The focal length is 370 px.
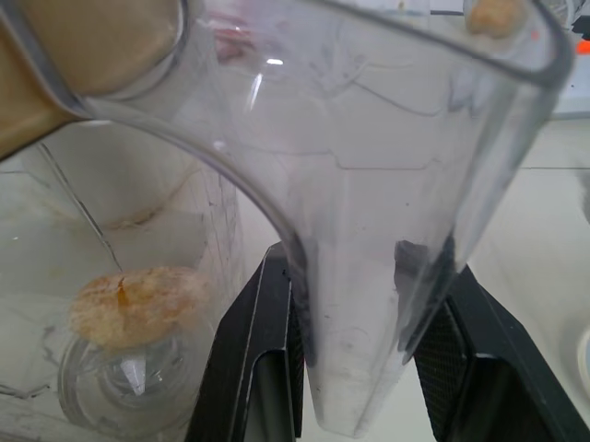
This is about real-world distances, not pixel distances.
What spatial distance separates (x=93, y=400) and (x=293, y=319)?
116mm

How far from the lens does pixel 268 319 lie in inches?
2.53

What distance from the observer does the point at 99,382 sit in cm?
13.9

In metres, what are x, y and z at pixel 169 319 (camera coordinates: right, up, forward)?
(-0.048, -0.038, 0.140)

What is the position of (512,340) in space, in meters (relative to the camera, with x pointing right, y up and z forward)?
(0.038, -0.021, 0.062)

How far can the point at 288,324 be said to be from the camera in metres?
0.065

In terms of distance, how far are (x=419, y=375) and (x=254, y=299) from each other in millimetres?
39

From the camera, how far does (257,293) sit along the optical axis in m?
0.069

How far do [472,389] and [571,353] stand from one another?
18.7 centimetres

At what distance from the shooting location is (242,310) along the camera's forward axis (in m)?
0.066

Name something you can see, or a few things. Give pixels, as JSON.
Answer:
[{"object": "orange segment", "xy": [137, 305]}, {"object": "clear jar handle", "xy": [369, 277]}]

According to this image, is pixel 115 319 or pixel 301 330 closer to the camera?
pixel 301 330

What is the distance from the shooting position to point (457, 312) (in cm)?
6.5

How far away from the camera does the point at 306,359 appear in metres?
0.081

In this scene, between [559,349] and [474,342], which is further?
[559,349]

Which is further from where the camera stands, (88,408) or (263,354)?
(88,408)

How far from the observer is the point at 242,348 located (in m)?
0.060
